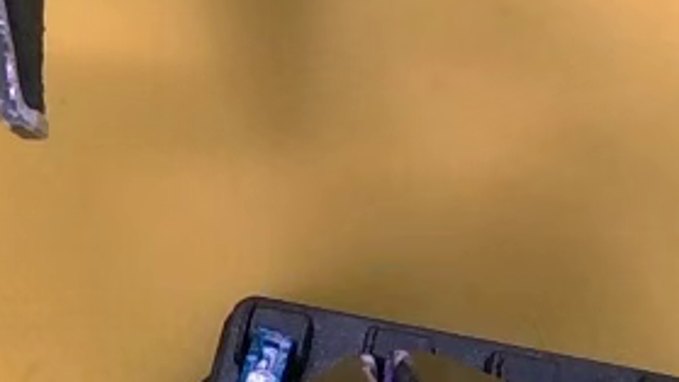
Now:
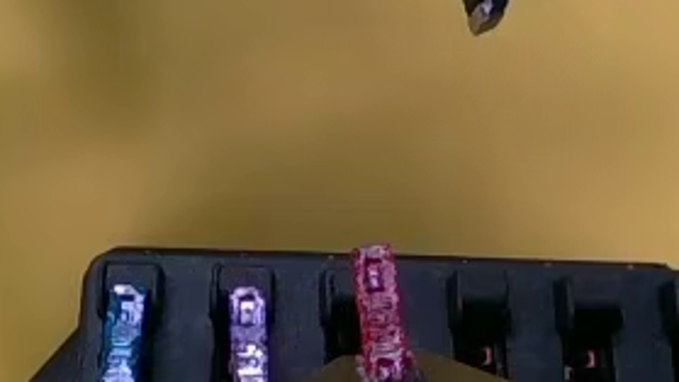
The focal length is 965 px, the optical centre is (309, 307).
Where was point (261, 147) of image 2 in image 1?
[438, 213]
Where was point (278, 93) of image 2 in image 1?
[466, 157]
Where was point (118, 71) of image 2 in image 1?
[294, 104]
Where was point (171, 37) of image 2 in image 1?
[358, 77]
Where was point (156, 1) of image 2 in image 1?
[348, 36]
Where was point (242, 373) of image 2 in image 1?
out of view
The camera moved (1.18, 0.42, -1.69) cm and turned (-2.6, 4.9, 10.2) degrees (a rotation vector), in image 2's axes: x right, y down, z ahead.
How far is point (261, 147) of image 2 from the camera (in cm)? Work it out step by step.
Match in image 1: (438, 213)
Lens distortion: small
Corrected for the turn = (438, 213) rotated by (2.6, -4.9, -10.2) degrees = (333, 156)
Parallax in x = 333 - 261 = 72 px
Pixels from centre = 333 - 309 = 24 px
Depth = (focal length * move right - pixels from centre * move ahead) / parallax = (965 * 1.18 - 24 * (-1.69)) / 72 = (1138.7 - (-40.56)) / 72 = 1179.26 / 72 = 16.4 cm
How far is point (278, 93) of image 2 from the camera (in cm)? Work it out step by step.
Match in image 1: (466, 157)
Lens distortion: small
Corrected for the turn = (466, 157) rotated by (2.6, -4.9, -10.2) degrees = (351, 95)
Parallax in x = 351 - 278 = 73 px
Pixels from centre = 351 - 309 = 42 px
Depth = (focal length * move right - pixels from centre * move ahead) / parallax = (965 * 1.18 - 42 * (-1.69)) / 73 = (1138.7 - (-70.98)) / 73 = 1209.68 / 73 = 16.6 cm
